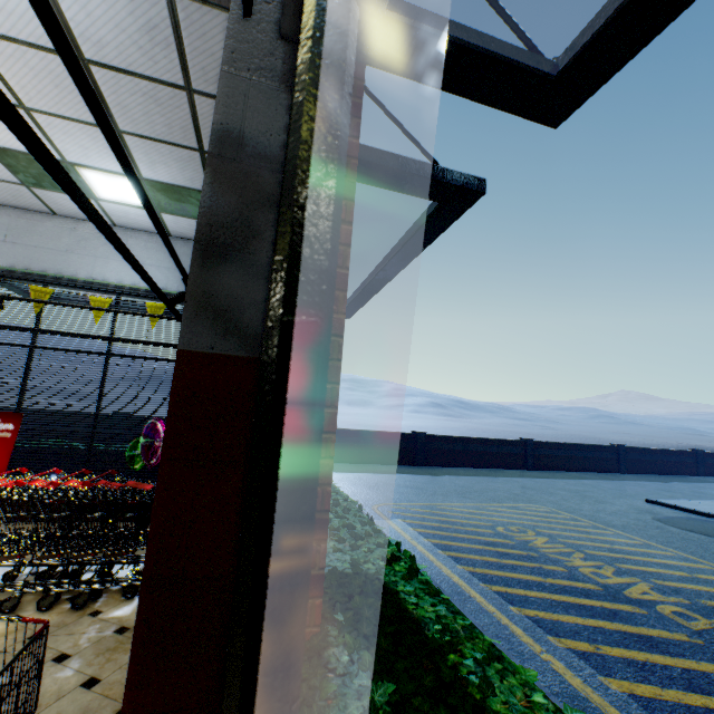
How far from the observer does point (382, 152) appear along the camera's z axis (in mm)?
2688

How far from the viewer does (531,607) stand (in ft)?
14.1

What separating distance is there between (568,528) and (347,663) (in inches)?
331

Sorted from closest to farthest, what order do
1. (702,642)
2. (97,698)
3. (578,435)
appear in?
(97,698) → (702,642) → (578,435)

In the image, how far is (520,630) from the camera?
3783 mm

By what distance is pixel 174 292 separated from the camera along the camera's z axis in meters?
6.36

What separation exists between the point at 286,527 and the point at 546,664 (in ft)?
14.0

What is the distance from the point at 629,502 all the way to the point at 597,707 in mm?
10998

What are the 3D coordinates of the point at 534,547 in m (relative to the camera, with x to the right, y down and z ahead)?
(3.21, 3.43, 6.45)

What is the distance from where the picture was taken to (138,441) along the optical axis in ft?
18.6

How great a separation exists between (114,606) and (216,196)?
160 inches

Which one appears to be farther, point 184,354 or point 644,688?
point 644,688

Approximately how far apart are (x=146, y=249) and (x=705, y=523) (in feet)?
47.6

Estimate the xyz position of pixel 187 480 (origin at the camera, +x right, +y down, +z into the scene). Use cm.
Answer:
(-68, 49, 143)

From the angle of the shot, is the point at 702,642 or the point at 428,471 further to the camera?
the point at 428,471

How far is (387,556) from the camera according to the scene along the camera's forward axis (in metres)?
2.41

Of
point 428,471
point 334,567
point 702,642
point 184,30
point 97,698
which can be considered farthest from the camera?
point 428,471

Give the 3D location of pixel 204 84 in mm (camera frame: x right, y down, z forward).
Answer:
(-1451, -2600, 3402)

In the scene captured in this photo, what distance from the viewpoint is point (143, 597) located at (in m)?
1.34

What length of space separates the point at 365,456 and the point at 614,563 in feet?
34.4

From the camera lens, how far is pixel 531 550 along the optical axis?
6258 millimetres

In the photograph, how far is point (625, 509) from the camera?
1024 centimetres

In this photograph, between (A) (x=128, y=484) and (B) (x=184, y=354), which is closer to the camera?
(B) (x=184, y=354)
